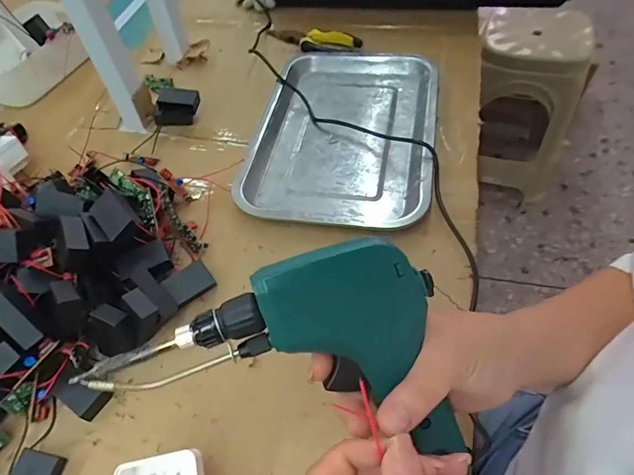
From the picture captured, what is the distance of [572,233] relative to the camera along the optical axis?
1.45 meters

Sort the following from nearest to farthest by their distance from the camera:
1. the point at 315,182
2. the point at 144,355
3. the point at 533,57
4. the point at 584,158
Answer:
the point at 144,355, the point at 315,182, the point at 533,57, the point at 584,158

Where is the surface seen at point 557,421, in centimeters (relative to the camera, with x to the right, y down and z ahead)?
(16.8, 12.9, 29.6)

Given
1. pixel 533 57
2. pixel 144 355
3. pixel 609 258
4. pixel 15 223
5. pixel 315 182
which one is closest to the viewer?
pixel 144 355

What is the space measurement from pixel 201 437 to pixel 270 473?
6.3 centimetres

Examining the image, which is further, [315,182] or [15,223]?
[315,182]

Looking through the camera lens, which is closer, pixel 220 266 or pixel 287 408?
pixel 287 408

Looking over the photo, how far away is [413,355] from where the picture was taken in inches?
9.48

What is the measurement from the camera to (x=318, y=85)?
0.61 meters

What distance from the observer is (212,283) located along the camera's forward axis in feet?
1.32

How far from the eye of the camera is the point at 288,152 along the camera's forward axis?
1.722 ft

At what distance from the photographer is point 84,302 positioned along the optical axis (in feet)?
1.21

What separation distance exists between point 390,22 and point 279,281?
2.061 feet

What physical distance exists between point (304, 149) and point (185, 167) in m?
0.15

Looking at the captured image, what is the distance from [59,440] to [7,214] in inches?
8.28

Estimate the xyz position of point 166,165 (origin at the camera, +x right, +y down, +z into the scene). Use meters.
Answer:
(-0.188, -0.090, 0.529)

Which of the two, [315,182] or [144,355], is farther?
[315,182]

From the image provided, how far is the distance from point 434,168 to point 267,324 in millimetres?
320

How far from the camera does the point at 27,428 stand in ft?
1.10

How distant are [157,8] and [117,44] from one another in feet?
0.49

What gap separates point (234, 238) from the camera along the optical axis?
17.82 inches

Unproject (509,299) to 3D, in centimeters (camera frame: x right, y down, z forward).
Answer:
(58.3, 19.0, 129.6)

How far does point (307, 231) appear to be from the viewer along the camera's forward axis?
17.49 inches
